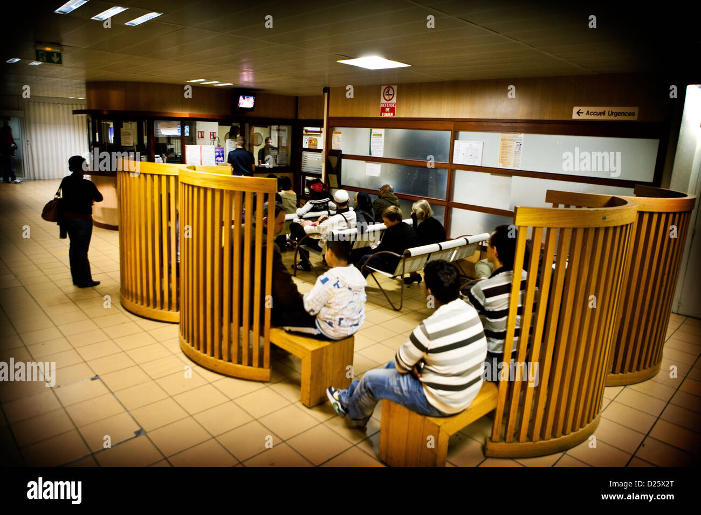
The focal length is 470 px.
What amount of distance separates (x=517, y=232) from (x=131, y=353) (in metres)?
3.55

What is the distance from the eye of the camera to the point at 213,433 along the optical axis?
10.6 ft

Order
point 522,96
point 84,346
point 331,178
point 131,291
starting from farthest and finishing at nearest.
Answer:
point 331,178, point 522,96, point 131,291, point 84,346

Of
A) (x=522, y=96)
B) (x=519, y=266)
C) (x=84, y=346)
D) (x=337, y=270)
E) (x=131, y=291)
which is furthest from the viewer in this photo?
(x=522, y=96)

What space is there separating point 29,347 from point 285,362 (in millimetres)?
2354

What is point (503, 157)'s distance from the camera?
7.05m

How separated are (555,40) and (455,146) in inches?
135

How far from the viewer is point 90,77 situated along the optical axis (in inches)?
342

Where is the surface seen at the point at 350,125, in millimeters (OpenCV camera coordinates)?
(-5, -2548, 9148)

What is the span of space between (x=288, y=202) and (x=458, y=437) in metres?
4.85

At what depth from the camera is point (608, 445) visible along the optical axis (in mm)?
3314

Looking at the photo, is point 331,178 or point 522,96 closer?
point 522,96

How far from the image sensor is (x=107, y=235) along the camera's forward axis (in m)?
9.05

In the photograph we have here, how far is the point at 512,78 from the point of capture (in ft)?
21.8

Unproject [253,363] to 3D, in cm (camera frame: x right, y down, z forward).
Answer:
(-81, 88, 392)

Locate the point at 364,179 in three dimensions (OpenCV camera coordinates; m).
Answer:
(0.28, -1.54, 9.32)

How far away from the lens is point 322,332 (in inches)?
142

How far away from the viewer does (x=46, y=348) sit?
14.3 ft

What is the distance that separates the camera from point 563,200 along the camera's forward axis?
4289 mm

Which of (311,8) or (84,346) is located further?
(84,346)

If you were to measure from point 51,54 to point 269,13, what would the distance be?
3557 millimetres

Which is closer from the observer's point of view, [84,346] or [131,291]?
[84,346]

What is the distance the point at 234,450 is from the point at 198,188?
1.98 m
